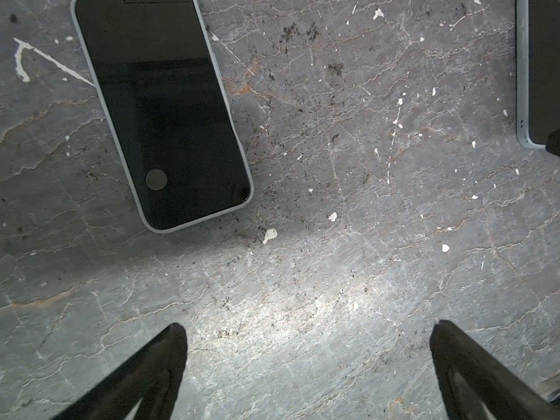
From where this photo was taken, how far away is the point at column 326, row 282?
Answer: The camera is 20.3 cm from the point at column 326, row 282.
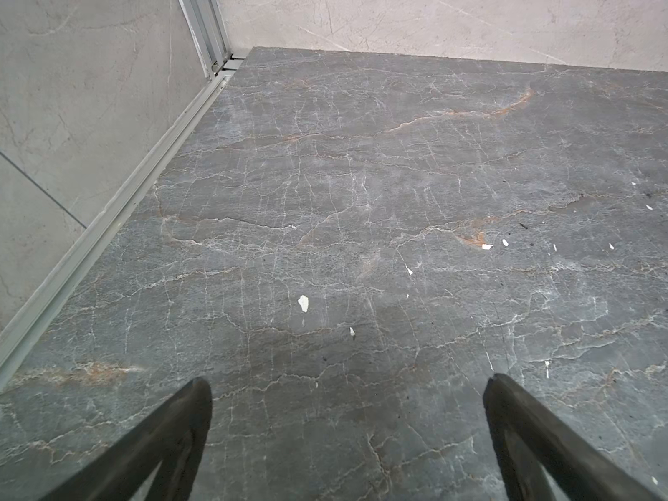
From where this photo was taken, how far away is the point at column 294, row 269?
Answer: The camera is 18.6 cm from the point at column 294, row 269.
